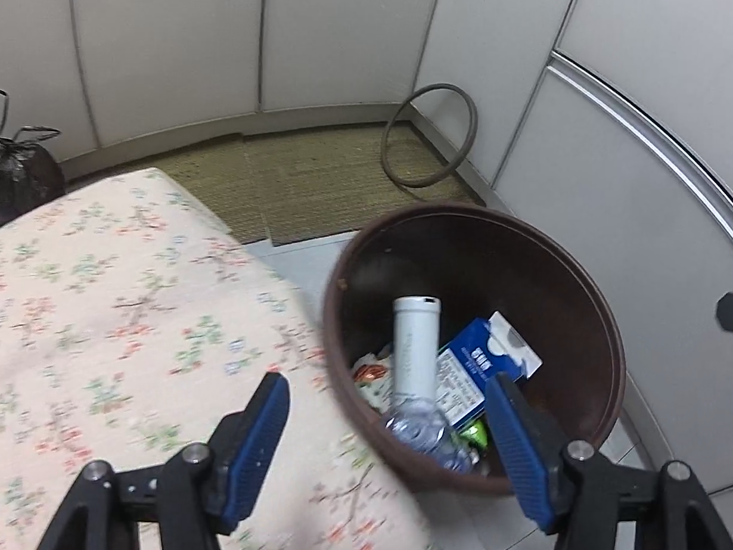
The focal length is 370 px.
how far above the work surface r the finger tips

Approximately 112 millimetres.

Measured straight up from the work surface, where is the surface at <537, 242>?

Approximately 19 millimetres.

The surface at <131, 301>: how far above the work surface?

Approximately 0 millimetres.

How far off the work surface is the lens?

Approximately 236 millimetres.

